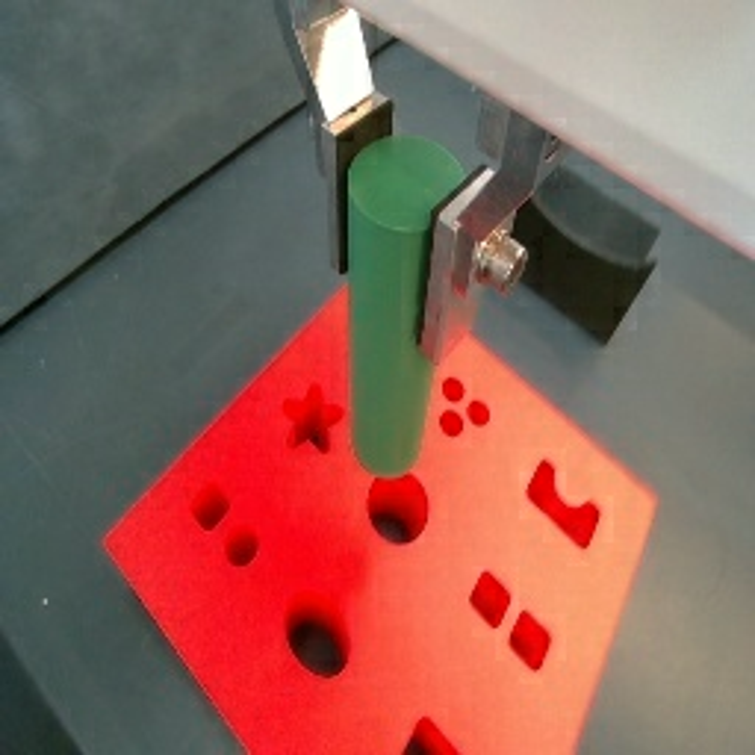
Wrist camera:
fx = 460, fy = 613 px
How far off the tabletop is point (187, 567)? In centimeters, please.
5.0 centimeters
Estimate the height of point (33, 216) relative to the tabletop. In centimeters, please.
3.4 centimeters
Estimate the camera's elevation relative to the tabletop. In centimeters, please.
29.5 centimeters
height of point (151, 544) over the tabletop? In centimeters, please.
4.9 centimeters
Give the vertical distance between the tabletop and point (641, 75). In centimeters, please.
26.6 centimeters
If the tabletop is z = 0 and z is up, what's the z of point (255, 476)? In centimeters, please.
4.9 centimeters
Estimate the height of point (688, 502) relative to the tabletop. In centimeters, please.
0.0 centimeters
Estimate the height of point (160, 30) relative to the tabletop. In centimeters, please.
7.6 centimeters
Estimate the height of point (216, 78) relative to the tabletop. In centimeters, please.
4.4 centimeters
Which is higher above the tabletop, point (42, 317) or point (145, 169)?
point (145, 169)
